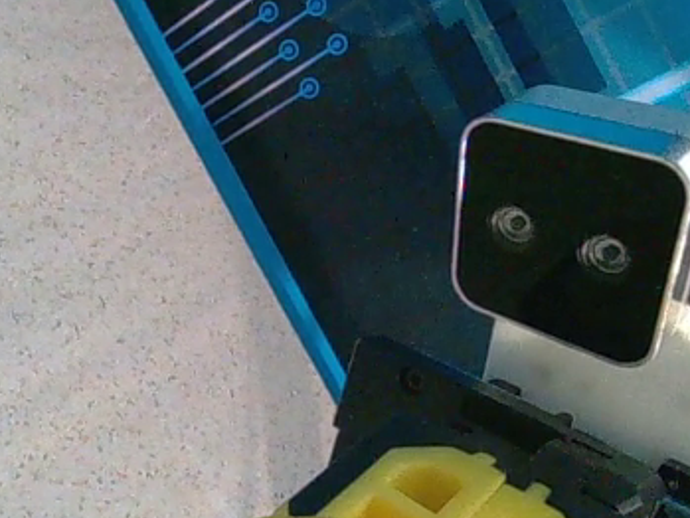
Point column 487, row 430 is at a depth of 16.1 centimeters.
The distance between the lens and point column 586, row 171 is 13.6 centimeters.
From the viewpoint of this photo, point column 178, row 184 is 58.2 centimeters away.
